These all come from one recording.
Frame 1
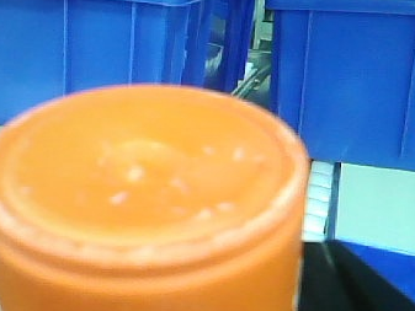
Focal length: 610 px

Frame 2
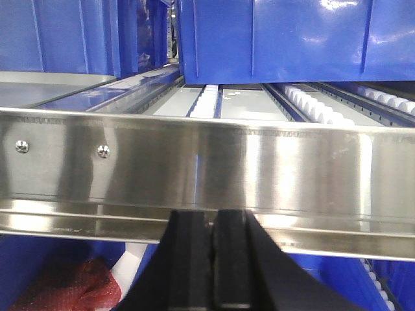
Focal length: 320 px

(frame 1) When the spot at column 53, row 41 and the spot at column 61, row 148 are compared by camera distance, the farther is the spot at column 53, row 41.
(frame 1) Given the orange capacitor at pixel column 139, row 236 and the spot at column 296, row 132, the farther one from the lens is the spot at column 296, row 132.
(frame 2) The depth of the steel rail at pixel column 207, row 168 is 8.4 in.
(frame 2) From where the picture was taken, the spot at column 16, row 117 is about 8.4 in away.
